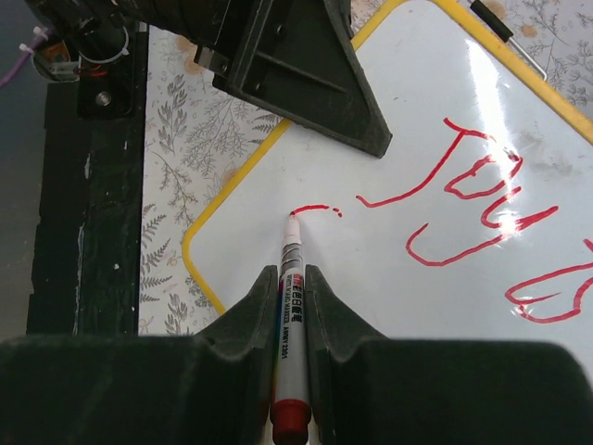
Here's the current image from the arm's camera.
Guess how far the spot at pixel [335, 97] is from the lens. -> Approx. 18.0 cm.
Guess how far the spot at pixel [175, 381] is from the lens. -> Approx. 3.3 cm.
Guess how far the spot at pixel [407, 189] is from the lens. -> Approx. 18.0 cm.
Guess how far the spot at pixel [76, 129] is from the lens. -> Approx. 45.1 cm.
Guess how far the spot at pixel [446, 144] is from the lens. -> Approx. 17.2 cm.
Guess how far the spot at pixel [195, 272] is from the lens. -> Approx. 23.3 cm.
